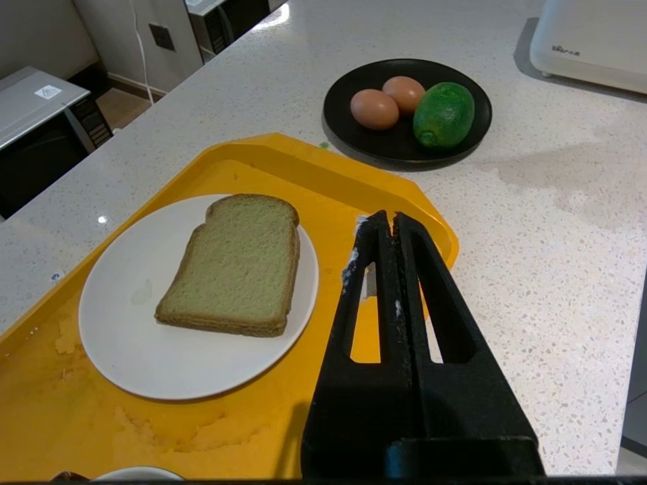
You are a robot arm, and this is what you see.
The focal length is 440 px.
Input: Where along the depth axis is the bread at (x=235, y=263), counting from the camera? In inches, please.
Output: Approximately 15.4 in.
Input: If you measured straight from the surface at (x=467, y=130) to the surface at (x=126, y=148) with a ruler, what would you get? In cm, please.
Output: roughly 39.8 cm
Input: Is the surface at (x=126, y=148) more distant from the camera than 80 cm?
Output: no
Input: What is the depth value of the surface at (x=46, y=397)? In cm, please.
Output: Around 35.5 cm.
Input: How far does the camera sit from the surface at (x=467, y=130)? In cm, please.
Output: The depth is 46.9 cm.
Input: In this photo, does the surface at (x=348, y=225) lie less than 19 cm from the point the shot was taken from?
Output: no
